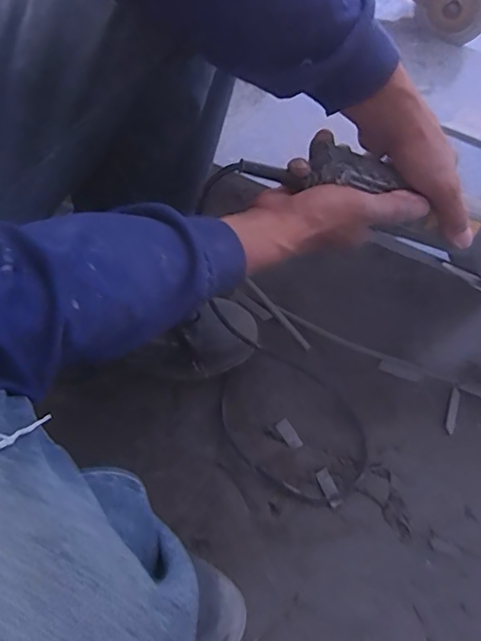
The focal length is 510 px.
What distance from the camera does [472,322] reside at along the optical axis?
2.342 feet

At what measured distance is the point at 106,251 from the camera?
325 millimetres

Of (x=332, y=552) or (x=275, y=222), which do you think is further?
(x=332, y=552)

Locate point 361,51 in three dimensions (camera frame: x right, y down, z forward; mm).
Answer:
(87, -195, 372)

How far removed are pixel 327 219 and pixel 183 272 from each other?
0.455 feet

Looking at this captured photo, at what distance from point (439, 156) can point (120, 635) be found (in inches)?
16.44

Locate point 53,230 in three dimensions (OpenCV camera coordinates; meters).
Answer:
(-0.114, -0.055, 0.313)

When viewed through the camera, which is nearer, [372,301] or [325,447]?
[325,447]

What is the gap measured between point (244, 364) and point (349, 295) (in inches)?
8.02

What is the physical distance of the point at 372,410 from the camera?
682mm

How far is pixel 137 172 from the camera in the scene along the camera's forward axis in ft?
1.601

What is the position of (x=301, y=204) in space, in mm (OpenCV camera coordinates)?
(51, -96, 424)

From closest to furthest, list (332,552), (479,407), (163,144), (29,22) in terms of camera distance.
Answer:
(29,22) → (163,144) → (332,552) → (479,407)

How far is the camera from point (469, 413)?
27.61 inches

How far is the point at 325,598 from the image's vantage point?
0.581 metres

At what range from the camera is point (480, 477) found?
66.6cm

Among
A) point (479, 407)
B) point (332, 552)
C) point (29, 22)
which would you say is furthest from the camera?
point (479, 407)

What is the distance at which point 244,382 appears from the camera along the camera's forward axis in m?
0.691

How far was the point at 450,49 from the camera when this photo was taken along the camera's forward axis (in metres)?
0.783

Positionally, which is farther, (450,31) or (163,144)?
(450,31)

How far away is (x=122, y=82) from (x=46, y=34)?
2.38 inches

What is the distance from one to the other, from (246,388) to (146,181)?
1.020ft

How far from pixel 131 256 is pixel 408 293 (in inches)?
21.23
